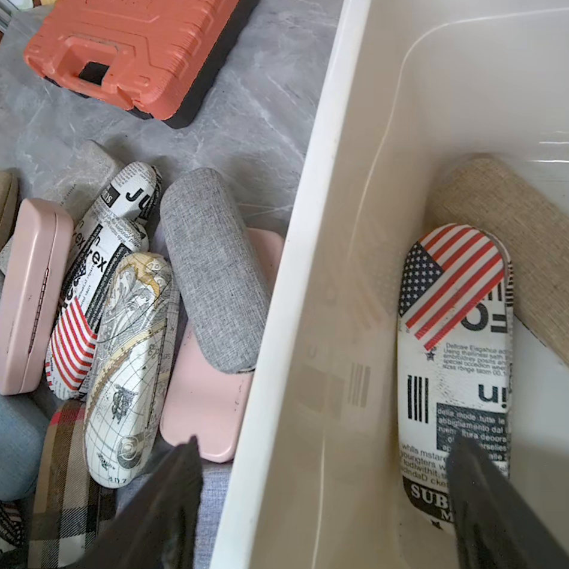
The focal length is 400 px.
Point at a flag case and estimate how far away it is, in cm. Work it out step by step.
Pixel: (455, 362)
Opposite edges: (396, 376), (509, 379)
Span in pixels = √((509 - 396)² + (379 - 376)²) = 113 px
True span ≈ 6.2 cm
Distance from the camera = focal length × true span / span in pixels = 400 × 6.2 / 113 = 21.9 cm
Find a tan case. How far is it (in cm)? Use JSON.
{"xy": [563, 277], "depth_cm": 23.3}
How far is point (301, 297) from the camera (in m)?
0.140
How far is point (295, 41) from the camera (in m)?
0.430
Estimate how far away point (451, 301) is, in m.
0.237
